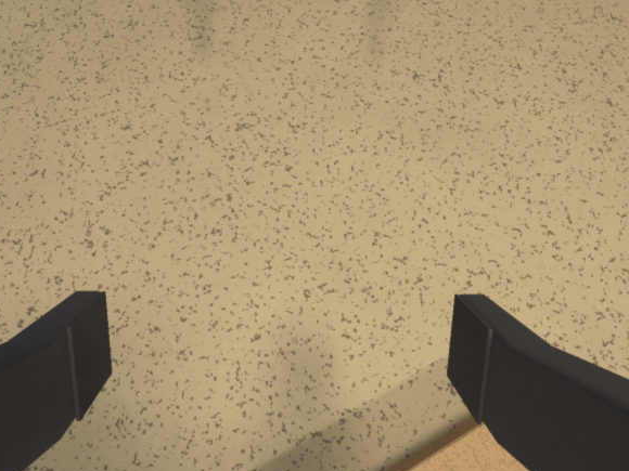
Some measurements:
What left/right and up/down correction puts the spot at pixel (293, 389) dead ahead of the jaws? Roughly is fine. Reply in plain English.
The in-plane displacement between the gripper axis and the spot at pixel (293, 389) amounts to 0.01 meters right and 0.08 meters down.
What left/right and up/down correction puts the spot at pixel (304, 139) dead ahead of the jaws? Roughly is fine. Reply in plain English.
The in-plane displacement between the gripper axis and the spot at pixel (304, 139) amounts to 0.01 meters right and 0.04 meters up.
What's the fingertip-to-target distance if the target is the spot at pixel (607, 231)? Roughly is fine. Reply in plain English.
The gap from the gripper tips to the spot at pixel (607, 231) is around 0.24 meters.
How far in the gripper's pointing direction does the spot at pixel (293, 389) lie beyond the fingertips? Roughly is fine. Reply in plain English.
The axial distance from the jaws to the spot at pixel (293, 389) is 0.09 meters.
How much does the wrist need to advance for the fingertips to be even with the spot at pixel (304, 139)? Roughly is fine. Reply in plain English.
The axial distance from the jaws to the spot at pixel (304, 139) is 0.17 meters.
